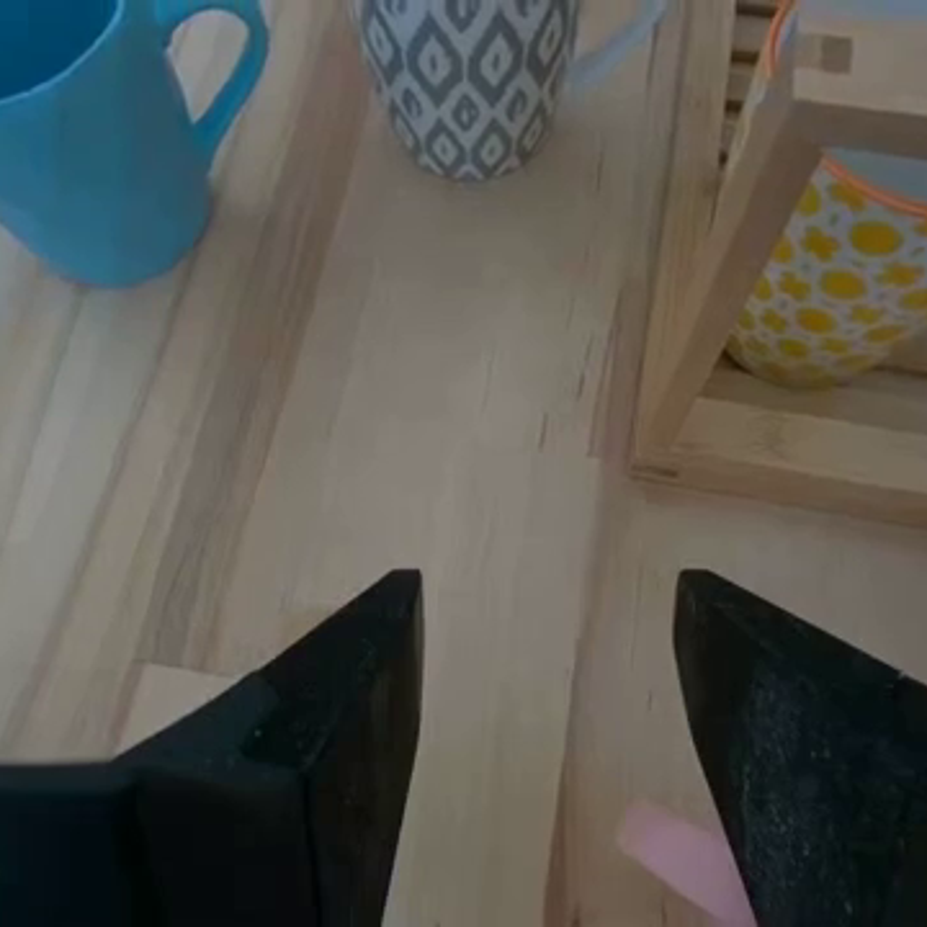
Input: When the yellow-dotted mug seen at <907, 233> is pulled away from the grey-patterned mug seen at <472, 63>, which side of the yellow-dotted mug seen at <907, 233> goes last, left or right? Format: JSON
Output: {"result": "left"}
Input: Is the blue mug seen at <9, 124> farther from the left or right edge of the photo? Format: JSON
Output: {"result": "right"}
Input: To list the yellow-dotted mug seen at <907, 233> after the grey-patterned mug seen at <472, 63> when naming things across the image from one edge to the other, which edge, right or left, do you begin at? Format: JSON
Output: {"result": "left"}
